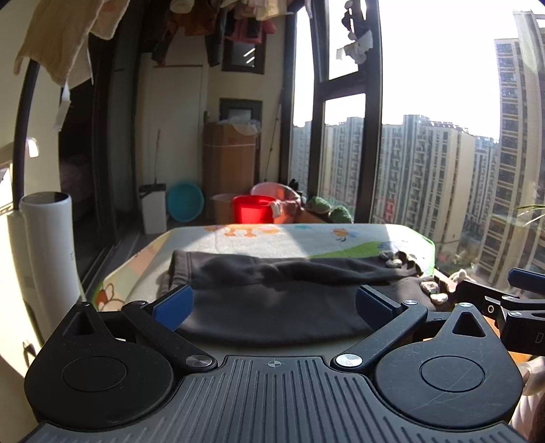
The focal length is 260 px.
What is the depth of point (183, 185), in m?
2.200
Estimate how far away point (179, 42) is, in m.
1.840
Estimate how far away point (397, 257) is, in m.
0.466
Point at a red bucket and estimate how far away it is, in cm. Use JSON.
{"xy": [250, 210], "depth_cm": 167.0}
